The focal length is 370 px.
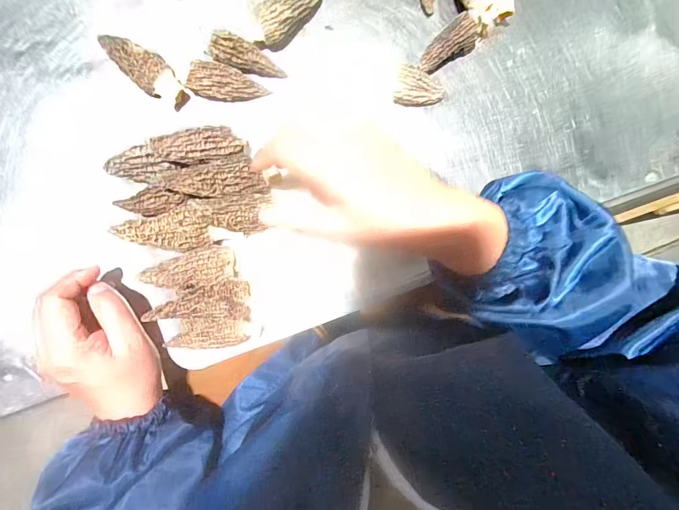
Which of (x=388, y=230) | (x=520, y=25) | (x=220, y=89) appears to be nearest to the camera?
(x=388, y=230)

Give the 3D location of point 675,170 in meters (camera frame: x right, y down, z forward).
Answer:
(0.361, -0.091, 0.400)

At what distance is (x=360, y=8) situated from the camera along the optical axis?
365 millimetres

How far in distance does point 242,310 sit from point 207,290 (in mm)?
35

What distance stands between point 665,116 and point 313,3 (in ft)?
1.264

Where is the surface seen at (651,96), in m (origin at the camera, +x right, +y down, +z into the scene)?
(0.330, -0.168, 0.394)

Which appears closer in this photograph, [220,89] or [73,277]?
[73,277]

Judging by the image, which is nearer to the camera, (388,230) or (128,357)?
(388,230)

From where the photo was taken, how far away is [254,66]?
0.339m

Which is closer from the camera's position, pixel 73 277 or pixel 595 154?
pixel 73 277

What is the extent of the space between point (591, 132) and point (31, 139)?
0.557 metres

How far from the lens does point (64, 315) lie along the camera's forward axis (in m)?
0.279

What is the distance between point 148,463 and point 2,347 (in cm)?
18.4

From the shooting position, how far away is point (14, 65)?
34.3 centimetres

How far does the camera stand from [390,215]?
255mm

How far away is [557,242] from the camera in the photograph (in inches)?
9.86

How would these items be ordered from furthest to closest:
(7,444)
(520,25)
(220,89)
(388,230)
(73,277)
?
(7,444) → (520,25) → (220,89) → (73,277) → (388,230)

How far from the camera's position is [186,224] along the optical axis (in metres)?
0.310

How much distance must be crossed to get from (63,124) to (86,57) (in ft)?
0.216

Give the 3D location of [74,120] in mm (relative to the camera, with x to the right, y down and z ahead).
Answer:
(-251, -128, 353)

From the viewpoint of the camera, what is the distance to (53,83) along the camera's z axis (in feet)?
1.138

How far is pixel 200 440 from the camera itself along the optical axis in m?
0.330

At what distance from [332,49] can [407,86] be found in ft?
0.278
